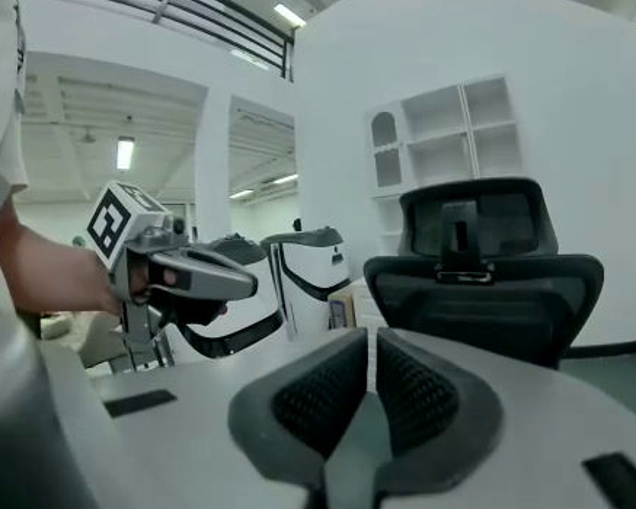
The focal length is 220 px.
<question>How much distance separates the camera from the chair seen at (x=483, y=279)? Tell me briefly.</question>
<answer>Roughly 30.5 centimetres from the viewpoint.</answer>
<question>How much distance separates the camera from the spot at (x=336, y=175)? Tell me briefly.</question>
<answer>I'd estimate 186.9 centimetres.</answer>
<question>i need the depth for the spot at (x=494, y=227)
Tell me briefly.</question>
<answer>About 31.1 centimetres.</answer>
<question>Is the spot at (x=178, y=191) or the spot at (x=214, y=64) the nearer one? Tell me briefly.</question>
<answer>The nearer one is the spot at (x=214, y=64).</answer>
<question>Does the gap between the lens and the spot at (x=559, y=218) exceed 200 centimetres? Write 1 for yes and 0 for no.</question>
<answer>0</answer>
<question>Is the spot at (x=497, y=346) more remote from the camera than the spot at (x=187, y=208)? Write 1 for yes and 0 for no.</question>
<answer>0</answer>
